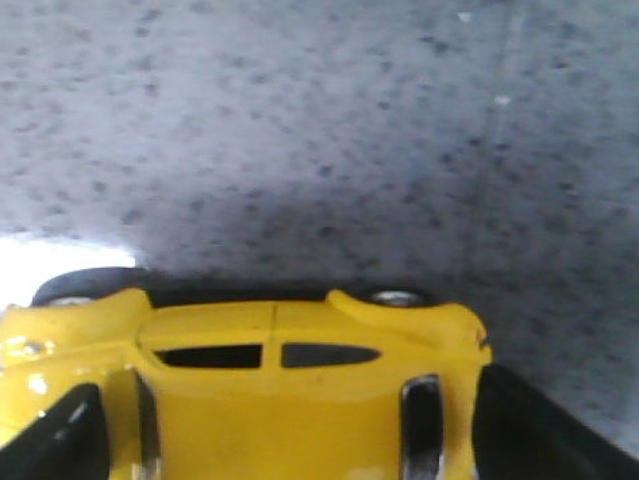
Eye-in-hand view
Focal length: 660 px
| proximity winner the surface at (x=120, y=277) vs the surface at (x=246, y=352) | the surface at (x=246, y=352) |
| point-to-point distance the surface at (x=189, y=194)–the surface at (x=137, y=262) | 0.02 meters |
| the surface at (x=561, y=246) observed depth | 0.15 meters |
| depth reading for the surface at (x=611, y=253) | 0.15 meters |
